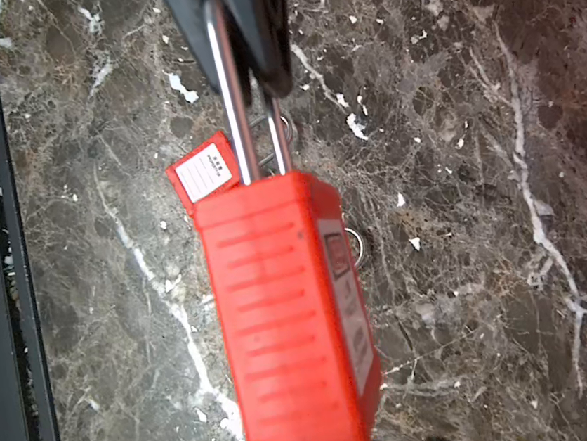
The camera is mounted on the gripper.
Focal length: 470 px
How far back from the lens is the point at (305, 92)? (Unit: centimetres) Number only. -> 33.9
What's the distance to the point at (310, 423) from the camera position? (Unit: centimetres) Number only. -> 7.9
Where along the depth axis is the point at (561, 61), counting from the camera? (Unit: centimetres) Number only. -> 29.6
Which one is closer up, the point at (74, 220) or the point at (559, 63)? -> point at (559, 63)
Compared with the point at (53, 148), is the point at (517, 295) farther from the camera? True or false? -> False.
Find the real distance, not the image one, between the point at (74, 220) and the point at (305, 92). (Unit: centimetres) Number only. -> 18.5
